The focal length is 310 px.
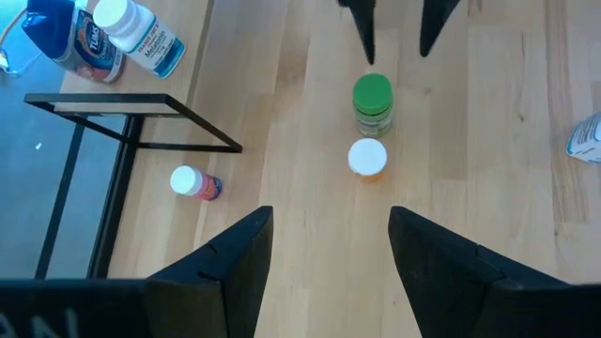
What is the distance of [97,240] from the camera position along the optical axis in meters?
0.483

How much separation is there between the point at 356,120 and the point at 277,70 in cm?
17.0

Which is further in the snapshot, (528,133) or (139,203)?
(139,203)

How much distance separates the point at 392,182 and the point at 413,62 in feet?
0.591

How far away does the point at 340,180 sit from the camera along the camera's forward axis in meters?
0.432

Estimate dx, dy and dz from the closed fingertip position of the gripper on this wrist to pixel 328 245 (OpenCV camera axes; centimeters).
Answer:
(2.5, 8.6, 32.1)

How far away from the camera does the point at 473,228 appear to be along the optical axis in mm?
389

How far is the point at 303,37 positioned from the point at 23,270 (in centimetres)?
186.2

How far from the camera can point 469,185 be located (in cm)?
39.6

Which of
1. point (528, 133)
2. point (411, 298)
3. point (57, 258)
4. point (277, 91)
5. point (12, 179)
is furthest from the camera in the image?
point (12, 179)

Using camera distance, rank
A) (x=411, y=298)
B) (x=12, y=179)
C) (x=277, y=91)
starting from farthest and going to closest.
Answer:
(x=12, y=179) > (x=277, y=91) > (x=411, y=298)

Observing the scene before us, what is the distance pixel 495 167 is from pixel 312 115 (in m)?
0.258

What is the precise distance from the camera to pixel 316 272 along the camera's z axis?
427 mm

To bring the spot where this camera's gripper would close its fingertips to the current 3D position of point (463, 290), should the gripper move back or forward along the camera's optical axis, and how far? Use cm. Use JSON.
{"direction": "back", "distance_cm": 4.5}

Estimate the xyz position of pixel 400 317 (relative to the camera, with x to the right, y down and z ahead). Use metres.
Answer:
(0.125, 0.189, 0.389)

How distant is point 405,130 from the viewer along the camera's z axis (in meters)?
0.424

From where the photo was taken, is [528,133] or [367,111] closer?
[367,111]

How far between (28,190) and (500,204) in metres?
2.110

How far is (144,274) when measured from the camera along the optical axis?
47.8 cm

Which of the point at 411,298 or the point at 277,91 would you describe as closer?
the point at 411,298

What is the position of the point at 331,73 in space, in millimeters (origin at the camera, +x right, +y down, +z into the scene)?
(43, -150, 468)

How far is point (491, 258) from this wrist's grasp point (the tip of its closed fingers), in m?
0.053

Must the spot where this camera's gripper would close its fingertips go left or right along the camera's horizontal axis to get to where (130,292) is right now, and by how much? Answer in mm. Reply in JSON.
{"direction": "left", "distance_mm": 31}

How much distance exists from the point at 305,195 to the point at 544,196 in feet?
1.005

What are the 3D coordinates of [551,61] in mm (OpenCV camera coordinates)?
(327, -145, 396)

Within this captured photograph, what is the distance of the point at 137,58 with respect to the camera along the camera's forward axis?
1.035 ft

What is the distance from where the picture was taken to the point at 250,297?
0.085 meters
